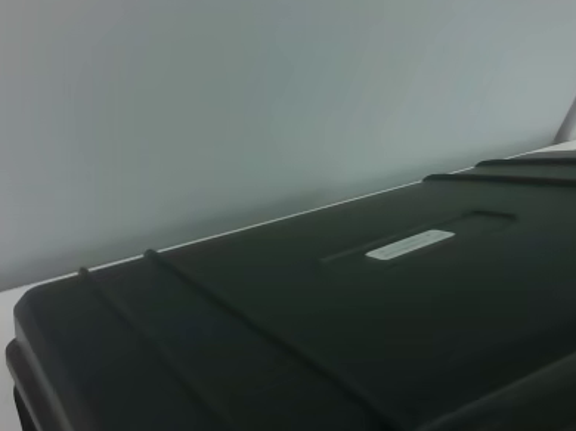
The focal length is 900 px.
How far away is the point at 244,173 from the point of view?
0.50 m

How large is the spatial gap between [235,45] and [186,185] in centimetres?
9.4

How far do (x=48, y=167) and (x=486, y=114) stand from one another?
27.2 cm

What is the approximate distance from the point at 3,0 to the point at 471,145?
12.72 inches

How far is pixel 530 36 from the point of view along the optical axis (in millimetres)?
522

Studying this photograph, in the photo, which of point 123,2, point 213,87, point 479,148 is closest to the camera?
point 123,2

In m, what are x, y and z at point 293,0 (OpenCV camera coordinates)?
(0.002, -0.100, 0.423)

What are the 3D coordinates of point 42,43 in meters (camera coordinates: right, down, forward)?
(-0.104, -0.073, 0.379)

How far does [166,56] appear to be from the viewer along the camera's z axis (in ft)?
1.36

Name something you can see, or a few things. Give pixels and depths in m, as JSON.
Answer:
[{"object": "pale panelled wall", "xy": [216, 34], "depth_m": 0.417}]

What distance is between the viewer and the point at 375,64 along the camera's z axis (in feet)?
1.58

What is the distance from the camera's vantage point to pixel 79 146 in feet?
1.42

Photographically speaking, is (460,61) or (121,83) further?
(460,61)

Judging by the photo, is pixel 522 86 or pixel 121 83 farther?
pixel 522 86

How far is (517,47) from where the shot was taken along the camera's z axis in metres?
0.53

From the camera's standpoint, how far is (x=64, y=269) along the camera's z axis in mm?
500

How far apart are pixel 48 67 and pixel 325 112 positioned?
0.16 meters

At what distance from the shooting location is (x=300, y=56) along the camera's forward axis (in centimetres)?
45.3
